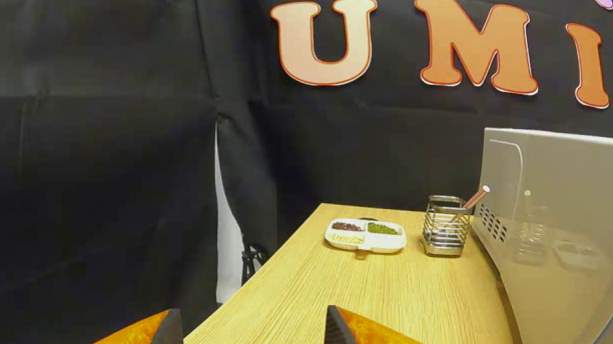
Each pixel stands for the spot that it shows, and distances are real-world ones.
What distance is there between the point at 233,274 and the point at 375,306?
3.048ft

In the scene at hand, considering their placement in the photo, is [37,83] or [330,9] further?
[330,9]

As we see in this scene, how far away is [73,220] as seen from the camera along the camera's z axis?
19.78 inches

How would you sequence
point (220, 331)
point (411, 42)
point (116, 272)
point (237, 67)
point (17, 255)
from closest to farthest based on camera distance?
point (220, 331) < point (17, 255) < point (116, 272) < point (411, 42) < point (237, 67)

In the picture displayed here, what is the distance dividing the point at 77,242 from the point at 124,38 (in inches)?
21.67

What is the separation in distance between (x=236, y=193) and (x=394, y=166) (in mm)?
547

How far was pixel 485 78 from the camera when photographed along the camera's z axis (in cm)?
79.1

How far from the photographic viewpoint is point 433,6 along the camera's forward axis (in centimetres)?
79.0

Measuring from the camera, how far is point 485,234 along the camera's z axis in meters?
0.555

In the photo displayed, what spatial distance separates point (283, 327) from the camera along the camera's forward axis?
0.341 m

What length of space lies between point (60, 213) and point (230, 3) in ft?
3.064

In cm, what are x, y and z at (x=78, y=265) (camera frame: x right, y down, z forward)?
(-46.1, 22.4, 51.4)

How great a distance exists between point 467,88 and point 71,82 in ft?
3.214

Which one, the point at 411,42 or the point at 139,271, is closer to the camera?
the point at 139,271

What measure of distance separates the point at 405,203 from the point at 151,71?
32.94 inches

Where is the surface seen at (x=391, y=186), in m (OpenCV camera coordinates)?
(0.260, 0.048, 0.955)

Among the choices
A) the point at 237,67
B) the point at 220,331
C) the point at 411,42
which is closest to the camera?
the point at 220,331

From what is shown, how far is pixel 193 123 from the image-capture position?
90.2cm

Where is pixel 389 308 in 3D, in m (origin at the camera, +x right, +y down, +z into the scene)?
(0.121, 0.208, 0.394)

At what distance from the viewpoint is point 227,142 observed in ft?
3.473

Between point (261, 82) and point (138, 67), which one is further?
point (261, 82)

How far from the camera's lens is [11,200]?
36.4cm

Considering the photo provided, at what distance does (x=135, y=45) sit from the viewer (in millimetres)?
656
